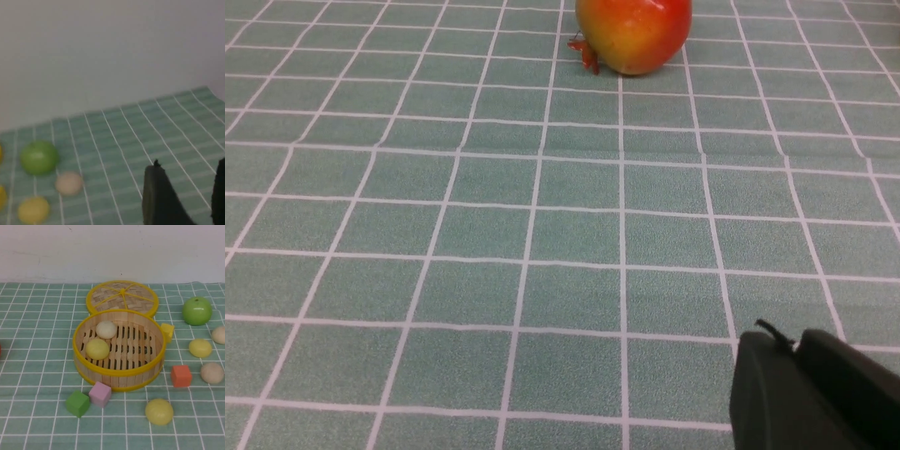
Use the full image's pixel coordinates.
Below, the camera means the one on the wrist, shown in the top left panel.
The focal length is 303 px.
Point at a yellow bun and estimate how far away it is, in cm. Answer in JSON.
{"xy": [33, 209], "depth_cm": 53.6}
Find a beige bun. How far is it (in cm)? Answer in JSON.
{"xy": [68, 182], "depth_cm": 58.2}
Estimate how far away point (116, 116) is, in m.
0.835
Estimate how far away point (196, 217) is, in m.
0.506
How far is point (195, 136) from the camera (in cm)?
68.5
